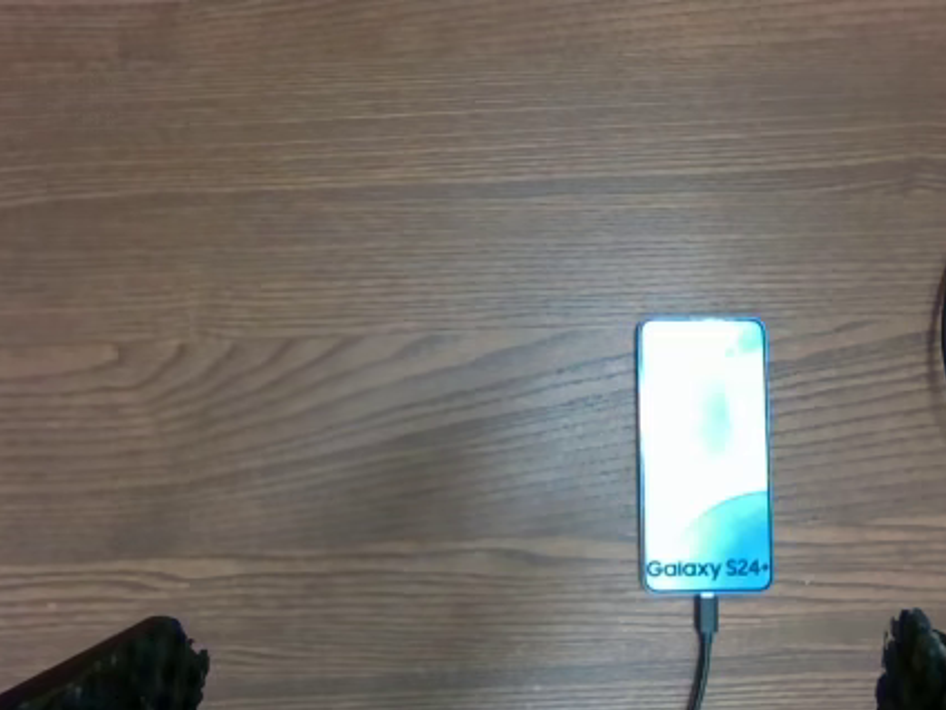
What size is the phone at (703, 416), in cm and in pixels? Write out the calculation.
Real span ≈ 15.5 cm
Edge pixels: (702, 317), (706, 589)
Apparent span = √((706 - 702)² + (589 - 317)²) = 272 px
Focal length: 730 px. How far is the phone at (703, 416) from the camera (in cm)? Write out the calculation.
Depth = focal length · real span / apparent span = 730 · 15.5 / 272 = 41.6 cm
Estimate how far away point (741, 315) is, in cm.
43.2
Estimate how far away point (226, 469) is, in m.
0.412
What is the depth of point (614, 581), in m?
0.416
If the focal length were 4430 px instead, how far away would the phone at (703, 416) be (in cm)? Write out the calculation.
Depth = focal length · real span / apparent span = 4430 · 15.5 / 272 = 252.4 cm
